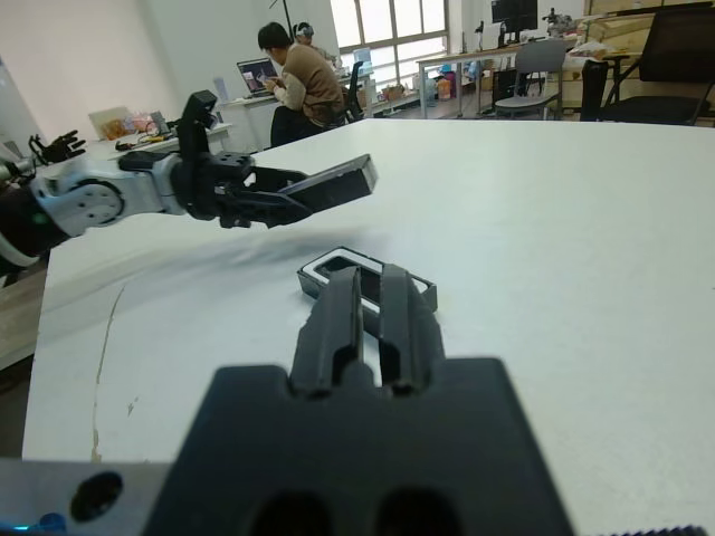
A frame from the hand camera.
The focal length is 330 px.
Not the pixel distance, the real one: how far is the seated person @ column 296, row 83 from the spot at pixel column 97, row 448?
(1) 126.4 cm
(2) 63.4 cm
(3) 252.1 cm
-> 3
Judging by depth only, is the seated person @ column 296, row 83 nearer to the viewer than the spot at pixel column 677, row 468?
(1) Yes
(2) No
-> 2
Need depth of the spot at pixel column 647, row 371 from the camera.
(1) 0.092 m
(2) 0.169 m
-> 2
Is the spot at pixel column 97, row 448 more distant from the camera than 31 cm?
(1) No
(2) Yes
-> 1
